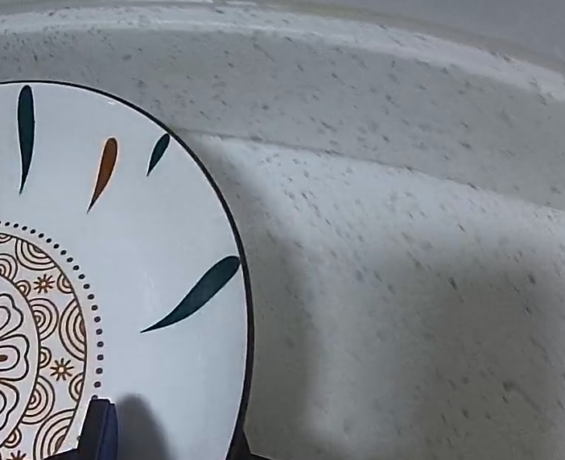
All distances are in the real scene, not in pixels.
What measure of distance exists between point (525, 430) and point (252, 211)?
0.108 meters

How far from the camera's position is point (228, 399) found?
9.7 centimetres

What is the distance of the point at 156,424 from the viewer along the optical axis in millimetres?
105

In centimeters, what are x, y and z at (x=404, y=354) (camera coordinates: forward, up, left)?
(13.4, -3.3, -3.6)

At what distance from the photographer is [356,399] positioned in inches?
4.99

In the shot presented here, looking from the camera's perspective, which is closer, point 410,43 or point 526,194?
point 410,43

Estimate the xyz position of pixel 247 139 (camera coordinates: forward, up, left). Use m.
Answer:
(0.174, 0.032, 0.012)

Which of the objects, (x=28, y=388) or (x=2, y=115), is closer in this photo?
(x=28, y=388)

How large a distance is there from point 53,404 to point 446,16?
153 millimetres

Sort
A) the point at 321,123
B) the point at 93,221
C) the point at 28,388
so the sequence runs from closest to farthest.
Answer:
the point at 28,388, the point at 93,221, the point at 321,123

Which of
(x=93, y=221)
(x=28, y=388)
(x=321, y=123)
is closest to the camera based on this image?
(x=28, y=388)

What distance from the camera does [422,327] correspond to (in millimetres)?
139

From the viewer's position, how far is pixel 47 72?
0.160 m

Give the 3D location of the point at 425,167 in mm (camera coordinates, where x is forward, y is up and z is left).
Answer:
(165, 22, -50)

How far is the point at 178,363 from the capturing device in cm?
11.0

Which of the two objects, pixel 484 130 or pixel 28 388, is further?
pixel 484 130

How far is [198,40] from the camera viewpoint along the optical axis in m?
0.143

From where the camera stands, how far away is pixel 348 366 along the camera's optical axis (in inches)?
5.19

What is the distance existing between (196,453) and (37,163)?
0.355 ft

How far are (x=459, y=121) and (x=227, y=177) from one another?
7.9 cm

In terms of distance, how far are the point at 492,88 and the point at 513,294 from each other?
0.202ft

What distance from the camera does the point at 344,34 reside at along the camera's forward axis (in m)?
0.135

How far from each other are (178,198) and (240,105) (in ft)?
0.169
